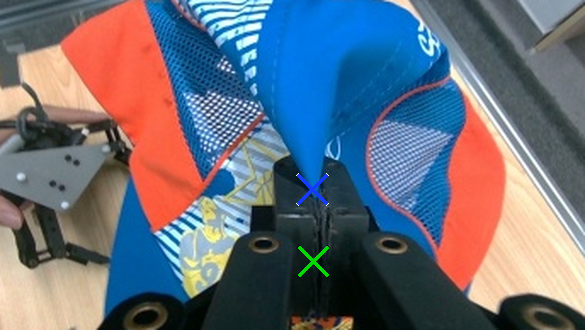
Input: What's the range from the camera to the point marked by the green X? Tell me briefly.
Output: The point marked by the green X sits about 0.082 m away.
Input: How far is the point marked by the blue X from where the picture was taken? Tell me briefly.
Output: 0.091 m, roughly.
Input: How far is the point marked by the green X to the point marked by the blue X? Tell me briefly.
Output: 0.018 m or so.
